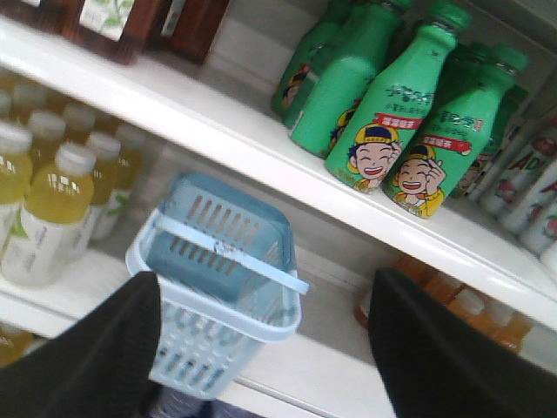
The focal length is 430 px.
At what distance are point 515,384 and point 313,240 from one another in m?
0.811

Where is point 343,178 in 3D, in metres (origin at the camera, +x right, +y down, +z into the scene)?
(0.082, -0.015, 0.464)

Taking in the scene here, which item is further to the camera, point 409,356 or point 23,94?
point 23,94

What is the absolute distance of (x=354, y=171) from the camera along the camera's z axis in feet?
1.502

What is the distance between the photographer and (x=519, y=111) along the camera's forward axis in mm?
795

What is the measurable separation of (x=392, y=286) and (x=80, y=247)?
0.553 metres

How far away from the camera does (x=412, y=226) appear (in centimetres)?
46.4

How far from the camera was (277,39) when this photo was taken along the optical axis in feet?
2.349

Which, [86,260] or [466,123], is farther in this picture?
[86,260]

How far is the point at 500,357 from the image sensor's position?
7.6 cm

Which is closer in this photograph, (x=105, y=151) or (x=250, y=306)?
(x=105, y=151)

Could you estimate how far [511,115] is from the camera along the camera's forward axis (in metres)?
0.724

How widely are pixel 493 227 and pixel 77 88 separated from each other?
61.9 centimetres

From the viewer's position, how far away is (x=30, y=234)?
47.5 cm

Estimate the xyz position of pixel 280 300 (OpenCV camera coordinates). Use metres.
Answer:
(0.015, 0.130, 0.514)

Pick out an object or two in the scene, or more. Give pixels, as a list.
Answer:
- basket [227, 307]

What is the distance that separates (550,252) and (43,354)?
70.5 cm

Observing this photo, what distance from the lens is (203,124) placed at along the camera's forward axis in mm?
410
